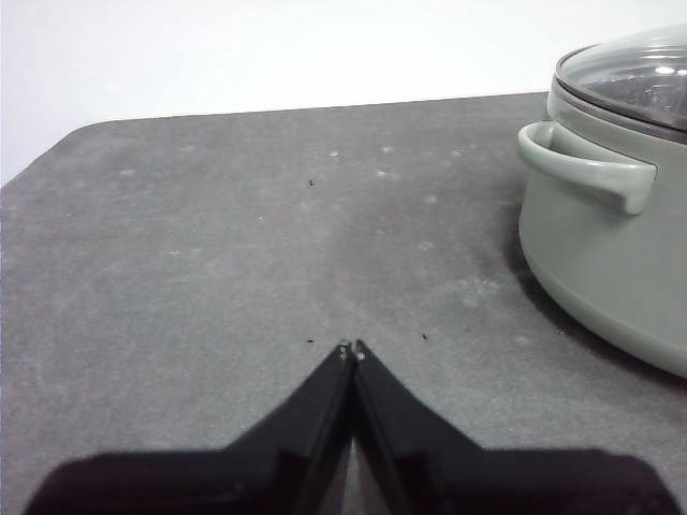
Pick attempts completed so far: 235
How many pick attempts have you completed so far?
235 pick attempts.
depth of the surface at (321, 406)
About 9.3 cm.
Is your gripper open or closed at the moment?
My gripper is closed, with its fingertips together.
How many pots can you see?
I can see one pot.
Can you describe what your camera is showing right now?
A dark grey, slightly marked surface stretches out in front of my black gripper, with a pale grey-green pot with a clear lid partly in view on the right.
Please tell me the depth of the surface at (25, 118) as seen from the camera.
About 72.3 cm.
Depth order question: does the surface at (115, 250) come after the wide round pale mint-green steamer at (612, 259) going away from the camera? (Y/N)
Y.
